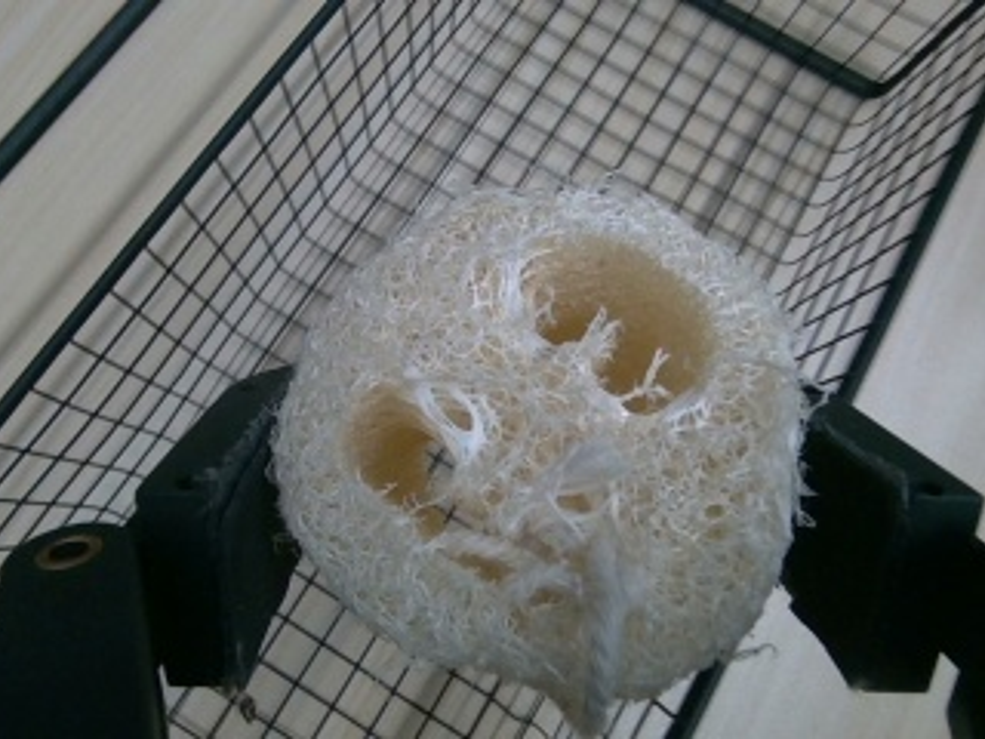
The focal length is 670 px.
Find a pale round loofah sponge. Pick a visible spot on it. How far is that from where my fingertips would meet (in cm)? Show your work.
Where the fingertips would meet: at (519, 414), depth ≈ 11.4 cm
Pale round loofah sponge: at (540, 414), depth ≈ 7.1 cm
Forward = object depth - fingertip depth = 7.1 - 11.4 = -4.3 cm
Right of the fingertips ≈ -0.1 cm
Down from the fingertips ≈ -0.3 cm
Straight-line distance = sqrt(forward^2 + right^2 + down^2) = sqrt((-4.3)^2 + (-0.1)^2 + (-0.3)^2) = 4.3 cm
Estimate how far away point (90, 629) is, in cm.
5.4
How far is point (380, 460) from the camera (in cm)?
7.3
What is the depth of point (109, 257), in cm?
22.0
